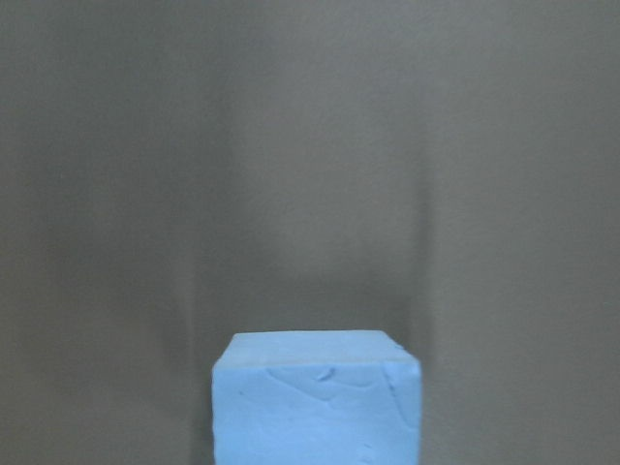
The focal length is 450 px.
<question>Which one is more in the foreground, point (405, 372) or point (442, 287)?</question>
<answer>point (405, 372)</answer>
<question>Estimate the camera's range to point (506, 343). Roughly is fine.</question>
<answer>around 20 centimeters</answer>
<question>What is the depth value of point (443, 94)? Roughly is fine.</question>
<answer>around 20 centimeters</answer>
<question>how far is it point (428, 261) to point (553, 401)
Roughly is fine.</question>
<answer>around 8 centimeters</answer>
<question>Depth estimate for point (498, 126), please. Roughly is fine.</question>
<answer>around 20 centimeters</answer>
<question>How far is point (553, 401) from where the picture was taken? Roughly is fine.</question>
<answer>around 20 centimeters</answer>
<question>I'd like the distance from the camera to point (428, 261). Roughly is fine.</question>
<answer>around 19 centimeters</answer>
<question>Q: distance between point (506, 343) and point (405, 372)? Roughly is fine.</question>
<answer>around 8 centimeters</answer>
